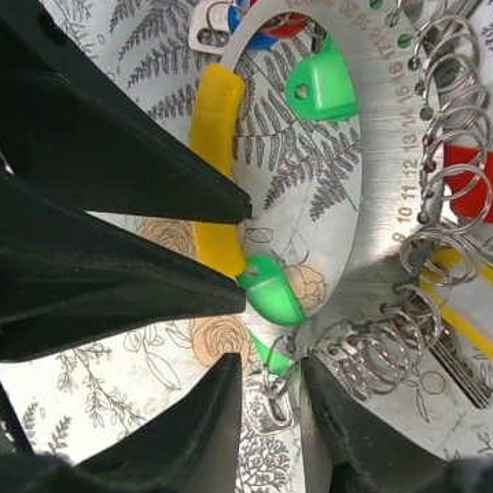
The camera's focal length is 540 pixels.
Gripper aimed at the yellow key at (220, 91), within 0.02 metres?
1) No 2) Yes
1
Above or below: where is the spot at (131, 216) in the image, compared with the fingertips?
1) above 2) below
1
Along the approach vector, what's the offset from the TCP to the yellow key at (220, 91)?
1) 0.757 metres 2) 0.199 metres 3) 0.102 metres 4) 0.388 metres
3
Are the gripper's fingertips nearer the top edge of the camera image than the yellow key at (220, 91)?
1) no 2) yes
1
